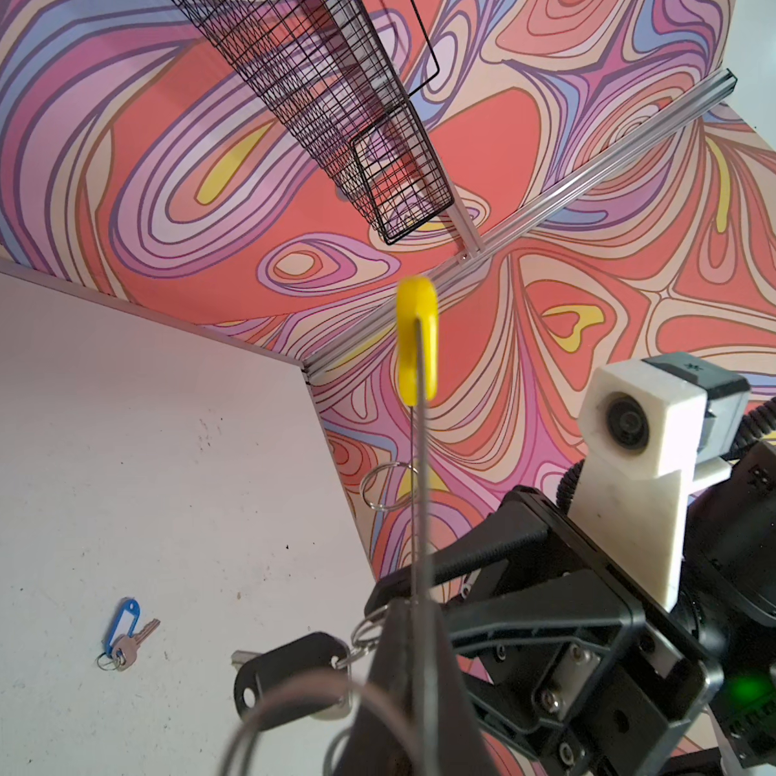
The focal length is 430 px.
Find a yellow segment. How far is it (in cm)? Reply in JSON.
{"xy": [232, 160], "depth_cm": 53.7}
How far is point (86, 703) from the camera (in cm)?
36.3
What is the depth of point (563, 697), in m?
0.154
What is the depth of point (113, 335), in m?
0.567
